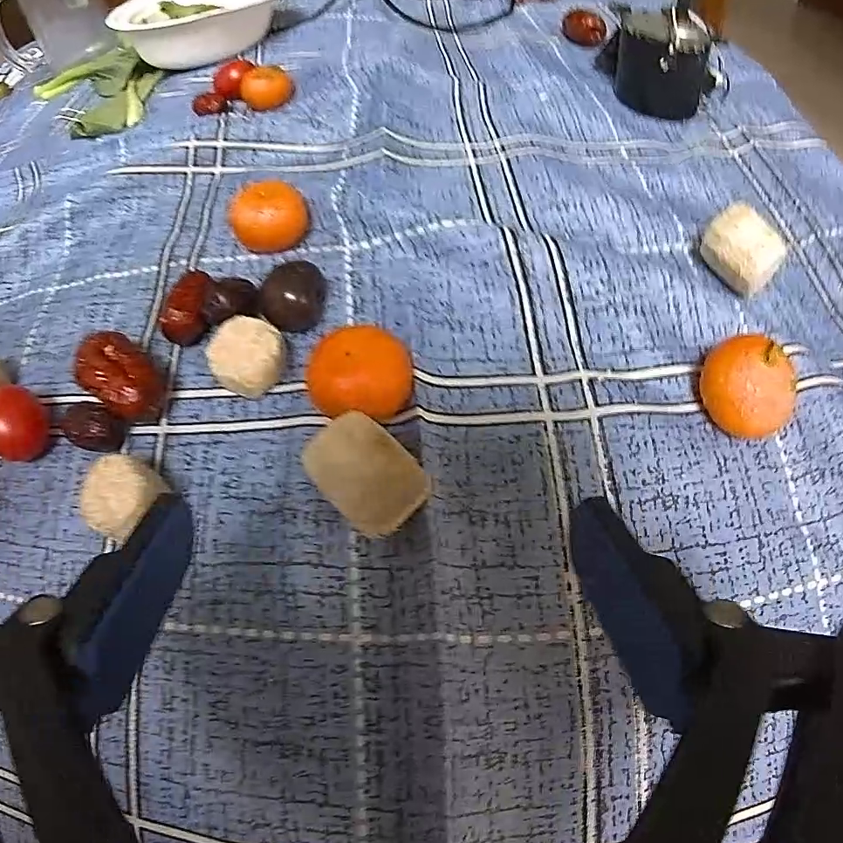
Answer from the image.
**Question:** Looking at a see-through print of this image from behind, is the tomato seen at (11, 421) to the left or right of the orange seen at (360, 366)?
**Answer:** right

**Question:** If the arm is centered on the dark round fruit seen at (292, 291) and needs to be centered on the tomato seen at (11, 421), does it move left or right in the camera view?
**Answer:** left

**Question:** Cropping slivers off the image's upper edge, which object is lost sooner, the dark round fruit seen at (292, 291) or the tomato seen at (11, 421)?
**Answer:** the dark round fruit

